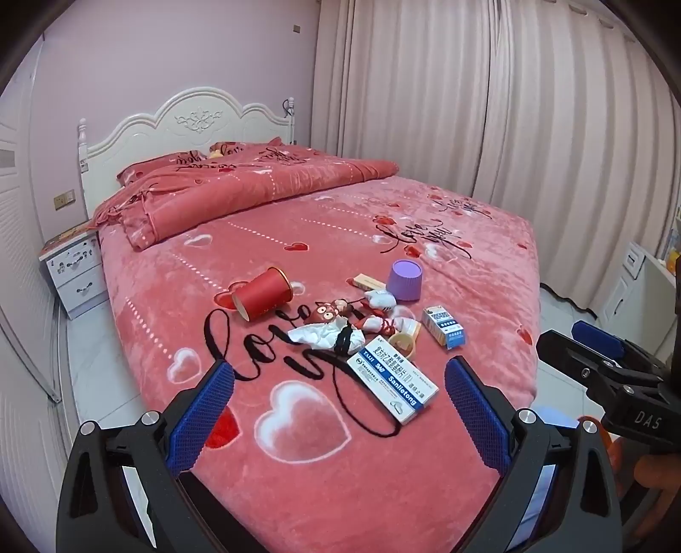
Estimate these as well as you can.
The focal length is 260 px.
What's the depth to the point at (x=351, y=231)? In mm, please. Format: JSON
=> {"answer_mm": 747}
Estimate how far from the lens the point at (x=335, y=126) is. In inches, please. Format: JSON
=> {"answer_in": 79.9}
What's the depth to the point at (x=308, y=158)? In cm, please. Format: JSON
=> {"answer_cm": 156.6}
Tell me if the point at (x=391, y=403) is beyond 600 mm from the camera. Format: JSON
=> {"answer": false}
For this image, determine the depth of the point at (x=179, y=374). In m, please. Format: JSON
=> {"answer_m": 0.297}
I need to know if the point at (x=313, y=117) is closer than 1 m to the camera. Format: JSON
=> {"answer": false}
